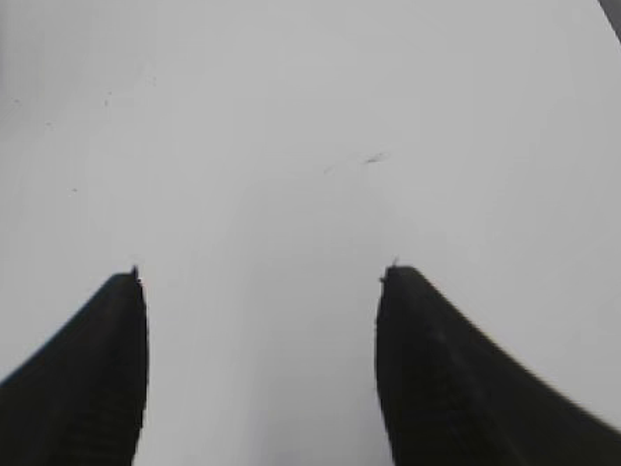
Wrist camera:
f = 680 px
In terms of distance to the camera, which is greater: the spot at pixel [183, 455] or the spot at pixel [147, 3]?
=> spot at pixel [147, 3]
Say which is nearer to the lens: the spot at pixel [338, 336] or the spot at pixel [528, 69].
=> spot at pixel [338, 336]
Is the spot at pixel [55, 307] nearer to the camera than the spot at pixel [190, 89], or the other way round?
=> spot at pixel [55, 307]
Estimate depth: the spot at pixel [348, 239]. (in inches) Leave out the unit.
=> 14.4
